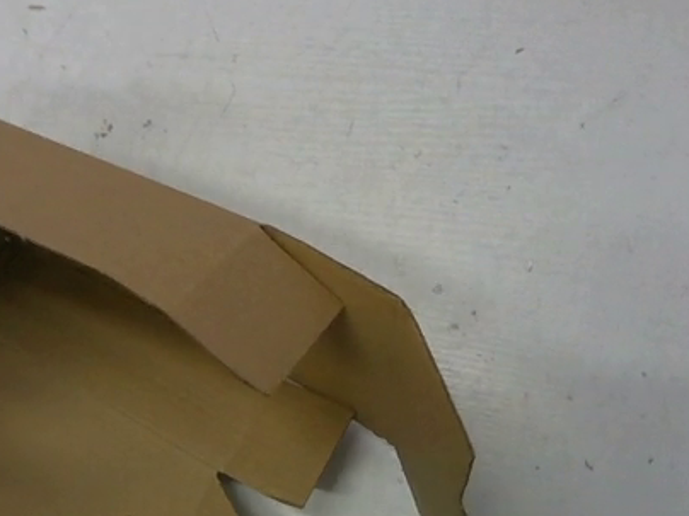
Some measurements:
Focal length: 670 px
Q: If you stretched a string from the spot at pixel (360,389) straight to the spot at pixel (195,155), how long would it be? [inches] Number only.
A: 5.7
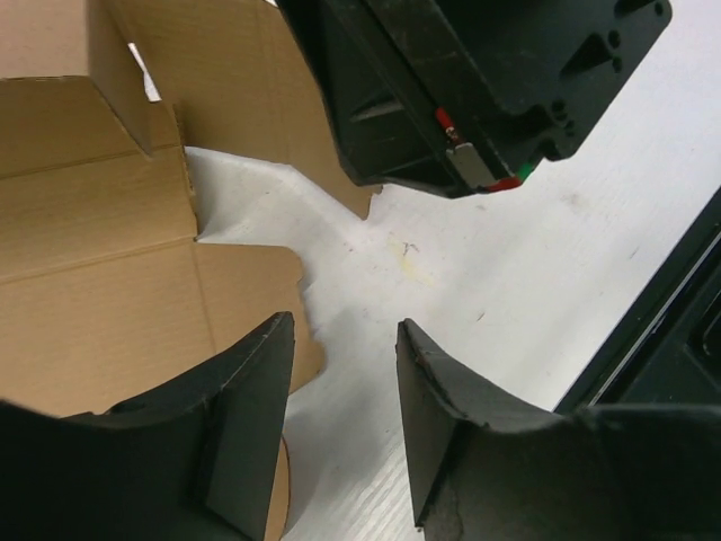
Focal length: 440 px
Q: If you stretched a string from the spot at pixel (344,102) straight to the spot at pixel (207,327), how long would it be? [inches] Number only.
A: 5.1
